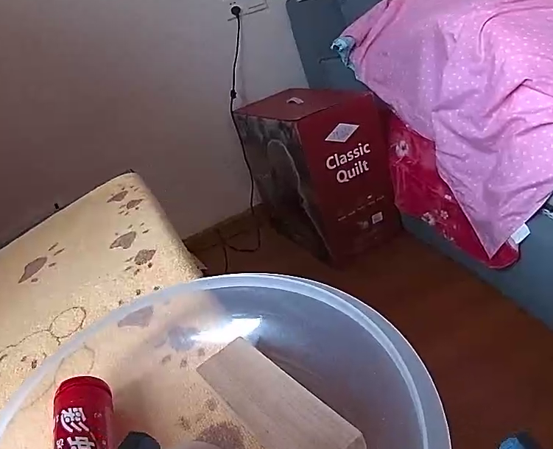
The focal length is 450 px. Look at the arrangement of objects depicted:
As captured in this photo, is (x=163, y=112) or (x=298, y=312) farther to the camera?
(x=163, y=112)

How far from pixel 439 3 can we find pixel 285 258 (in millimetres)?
1000

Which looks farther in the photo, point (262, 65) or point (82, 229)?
point (262, 65)

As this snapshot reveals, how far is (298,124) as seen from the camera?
1.28 meters

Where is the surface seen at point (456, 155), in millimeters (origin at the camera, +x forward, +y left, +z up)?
(1067, -439, 184)

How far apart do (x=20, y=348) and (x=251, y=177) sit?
147.5 cm

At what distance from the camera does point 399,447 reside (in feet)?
0.46

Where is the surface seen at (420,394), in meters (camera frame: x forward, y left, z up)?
(0.143, -0.049, -0.058)

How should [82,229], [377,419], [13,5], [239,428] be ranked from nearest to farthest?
[377,419] < [239,428] < [82,229] < [13,5]

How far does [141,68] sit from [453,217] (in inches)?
47.44

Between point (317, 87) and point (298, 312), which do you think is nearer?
point (298, 312)

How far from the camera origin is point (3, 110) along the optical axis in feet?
4.73

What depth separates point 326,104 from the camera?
4.369ft

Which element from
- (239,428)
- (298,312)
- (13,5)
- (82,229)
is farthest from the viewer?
(13,5)

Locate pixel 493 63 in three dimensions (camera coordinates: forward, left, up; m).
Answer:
(0.876, -0.456, 0.374)

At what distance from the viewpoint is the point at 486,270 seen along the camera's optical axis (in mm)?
1145

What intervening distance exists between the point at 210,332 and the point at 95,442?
97 mm

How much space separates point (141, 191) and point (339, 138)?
0.90 m

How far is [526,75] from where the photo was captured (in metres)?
0.82

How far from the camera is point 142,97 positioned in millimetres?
1613

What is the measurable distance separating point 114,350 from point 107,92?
151.3 cm

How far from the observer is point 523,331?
39.24 inches

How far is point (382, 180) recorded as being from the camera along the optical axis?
141.5cm
